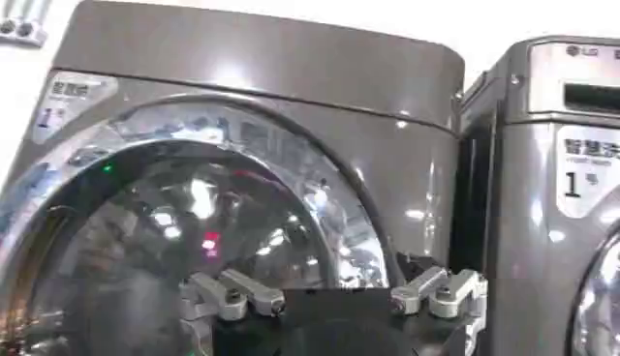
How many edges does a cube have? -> A cube has 12 edges.
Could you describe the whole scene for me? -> Two dark grey front-loading laundry machines stand side by side against a bright white background, with stickers on their fronts. Bright lights reflect off the shiny round door of the nearer one. The metal fingers of a gripper reach in from the bottom edge.
distance camera the surface at (233, 62)
Write numbers in words. -> Fifty-four centimetres
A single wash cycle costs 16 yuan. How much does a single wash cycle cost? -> A single wash cycle costs 16 yuan.
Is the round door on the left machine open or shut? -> It looks shut.
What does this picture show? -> It shows a robot gripper in front of two grey front-loading laundry machines.
